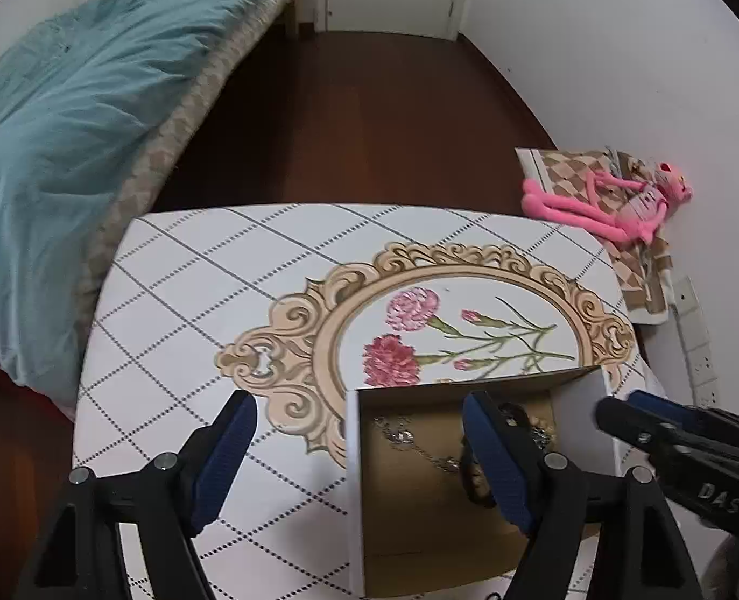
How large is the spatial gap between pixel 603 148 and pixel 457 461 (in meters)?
0.994

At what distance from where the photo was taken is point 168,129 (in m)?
0.383

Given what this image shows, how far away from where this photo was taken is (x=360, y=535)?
0.135 m

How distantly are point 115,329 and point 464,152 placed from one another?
45.42 inches

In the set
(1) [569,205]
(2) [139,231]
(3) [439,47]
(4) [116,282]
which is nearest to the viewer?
(4) [116,282]

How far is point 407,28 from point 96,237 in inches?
88.26

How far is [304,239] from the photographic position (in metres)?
0.296

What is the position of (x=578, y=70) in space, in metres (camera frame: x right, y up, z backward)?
(0.749, 0.811, -0.778)

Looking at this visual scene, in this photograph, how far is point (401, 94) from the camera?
1.223 metres

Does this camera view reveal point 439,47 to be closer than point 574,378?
No

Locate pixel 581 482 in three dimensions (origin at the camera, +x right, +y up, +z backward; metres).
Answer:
(0.056, -0.047, -0.064)

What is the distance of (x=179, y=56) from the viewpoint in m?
0.352

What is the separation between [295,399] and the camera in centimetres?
23.3

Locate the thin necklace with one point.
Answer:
(412, 443)

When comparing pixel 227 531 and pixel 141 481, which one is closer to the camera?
pixel 141 481

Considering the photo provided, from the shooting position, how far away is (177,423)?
213mm

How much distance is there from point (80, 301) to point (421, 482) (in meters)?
0.362

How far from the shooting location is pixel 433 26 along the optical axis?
5.199 ft

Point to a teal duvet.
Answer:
(32, 155)
